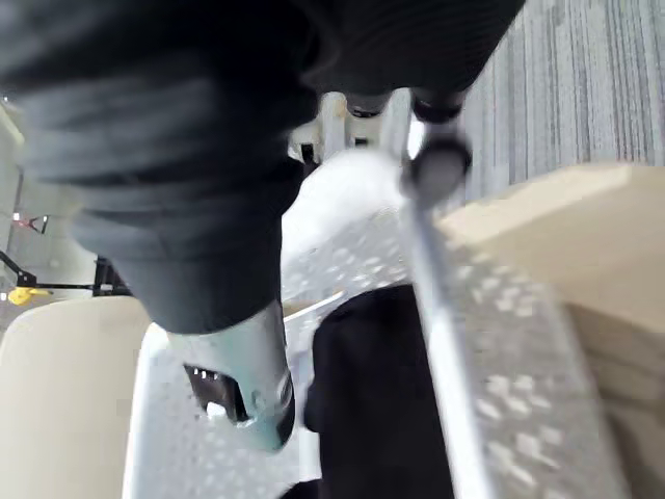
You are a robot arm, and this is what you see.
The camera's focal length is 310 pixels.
the surface at <498, 411> or the surface at <483, 259> nearer to camera
Tell me briefly.
Closer: the surface at <498, 411>
whats closer to the camera the surface at <36, 343> or the surface at <577, 464>
Answer in a sentence.
That would be the surface at <577, 464>.
Tell me: the surface at <500, 277> or the surface at <52, 436>, which is nearer the camera? Answer in a sentence.
The closer one is the surface at <500, 277>.
